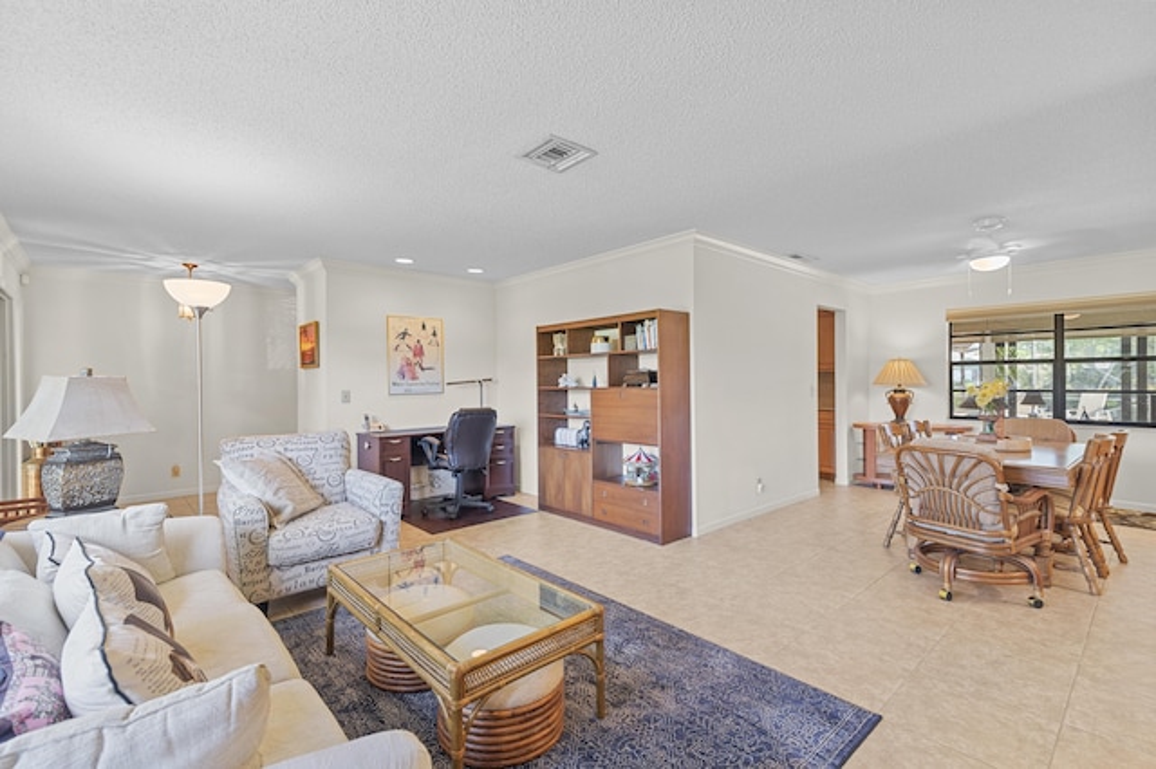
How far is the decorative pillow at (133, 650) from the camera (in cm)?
103.0
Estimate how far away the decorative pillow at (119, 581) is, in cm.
148.2
